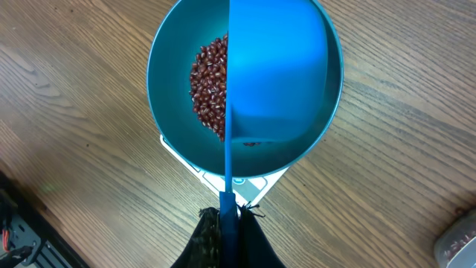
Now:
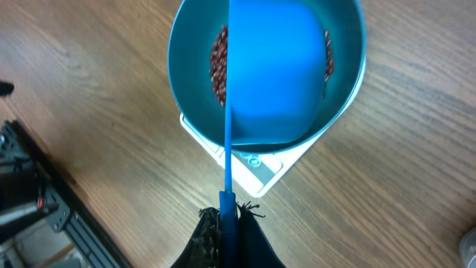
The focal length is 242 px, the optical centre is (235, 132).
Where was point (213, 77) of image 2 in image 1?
[194, 98]
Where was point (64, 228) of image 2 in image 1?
[34, 260]
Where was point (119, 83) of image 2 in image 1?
[93, 102]
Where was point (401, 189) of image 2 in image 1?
[380, 199]
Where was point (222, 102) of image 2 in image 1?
[205, 121]
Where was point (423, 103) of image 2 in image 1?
[395, 118]
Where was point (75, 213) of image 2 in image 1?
[47, 242]
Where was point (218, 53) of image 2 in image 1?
[198, 73]
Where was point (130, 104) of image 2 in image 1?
[106, 124]
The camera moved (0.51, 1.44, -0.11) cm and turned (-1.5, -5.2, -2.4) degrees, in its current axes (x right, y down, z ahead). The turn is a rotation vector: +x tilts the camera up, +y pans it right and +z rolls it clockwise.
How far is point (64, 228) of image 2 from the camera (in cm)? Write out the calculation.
Match in image 1: (34, 260)
Lens distortion: small
Without the rotation = (34, 260) rotated by (1.5, 5.2, 2.4) degrees = (66, 236)
Disparity in y = 236 - 228 = 8 px, too small to triangulate
Depth by eye ~ 44.7 cm
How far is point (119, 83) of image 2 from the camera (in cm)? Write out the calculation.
Match in image 1: (93, 102)
Lens distortion: small
Without the rotation = (93, 102) rotated by (1.5, 5.2, 2.4) degrees = (122, 92)
Disparity in y = 92 - 83 = 9 px, too small to triangulate
Depth by eye ~ 39.0 cm
